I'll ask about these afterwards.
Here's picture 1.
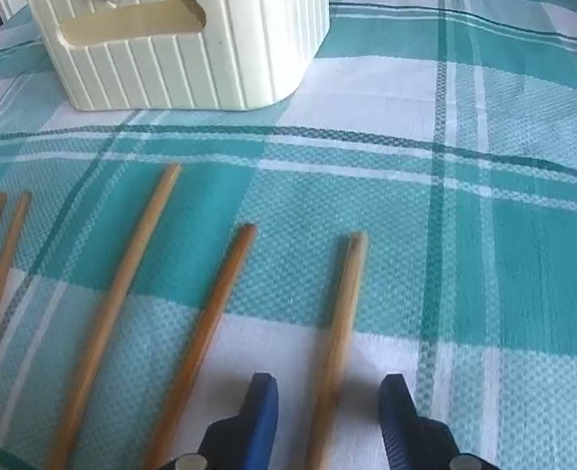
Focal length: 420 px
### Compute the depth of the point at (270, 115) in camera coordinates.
209 millimeters

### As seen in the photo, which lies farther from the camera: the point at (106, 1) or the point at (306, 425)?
the point at (106, 1)

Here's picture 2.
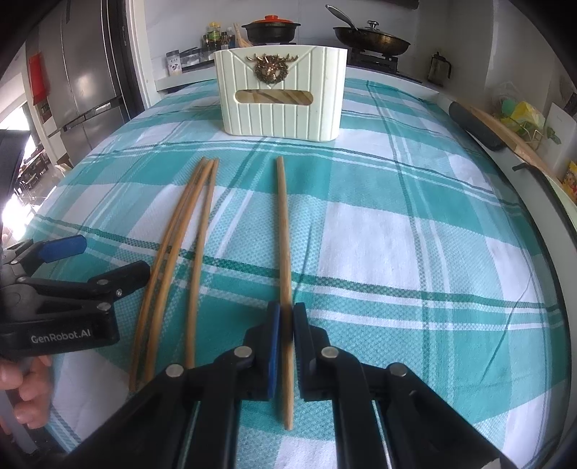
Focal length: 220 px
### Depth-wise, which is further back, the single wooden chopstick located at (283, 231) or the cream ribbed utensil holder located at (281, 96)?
the cream ribbed utensil holder

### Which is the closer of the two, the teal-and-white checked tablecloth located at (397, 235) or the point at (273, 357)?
the point at (273, 357)

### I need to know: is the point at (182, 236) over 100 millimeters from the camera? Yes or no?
yes

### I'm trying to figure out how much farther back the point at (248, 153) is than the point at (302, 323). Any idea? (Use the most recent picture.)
137 millimeters

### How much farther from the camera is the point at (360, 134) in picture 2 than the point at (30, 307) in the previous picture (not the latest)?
117 millimeters

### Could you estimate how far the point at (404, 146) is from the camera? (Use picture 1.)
185 millimeters

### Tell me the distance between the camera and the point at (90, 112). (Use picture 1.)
240 millimeters

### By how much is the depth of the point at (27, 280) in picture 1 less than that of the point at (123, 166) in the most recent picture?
85 millimeters

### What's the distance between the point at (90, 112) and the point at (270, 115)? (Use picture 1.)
123 millimeters

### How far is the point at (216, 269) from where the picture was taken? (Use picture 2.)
147 millimeters

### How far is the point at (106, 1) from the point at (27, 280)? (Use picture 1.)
138 millimeters

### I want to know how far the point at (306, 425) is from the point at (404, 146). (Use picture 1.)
129 millimeters

